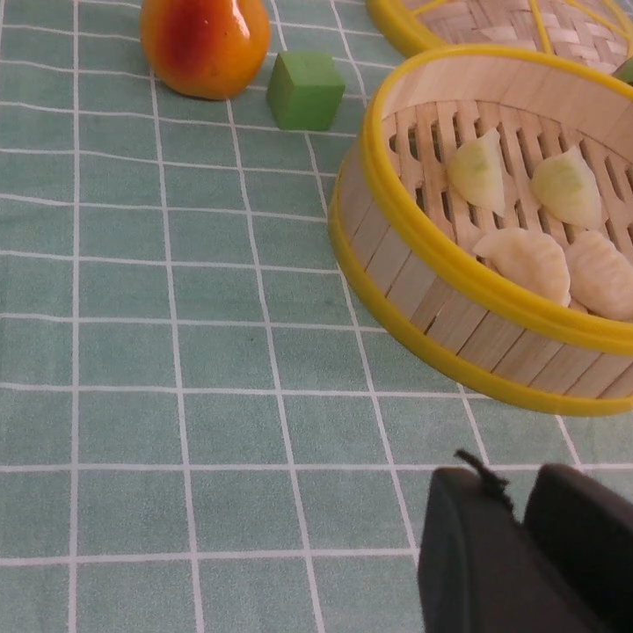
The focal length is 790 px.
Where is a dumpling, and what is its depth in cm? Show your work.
Pixel: (523, 259)
Edge pixels: (484, 236), (570, 278)
Span in pixels = √((570 - 484)² + (278 - 236)²) = 96 px
Real span ≈ 4.6 cm
Distance from the camera = focal length · real span / span in pixels = 790 · 4.6 / 96 = 37.9 cm
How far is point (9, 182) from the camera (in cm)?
43.6
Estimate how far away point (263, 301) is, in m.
0.417
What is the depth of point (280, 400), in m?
0.381
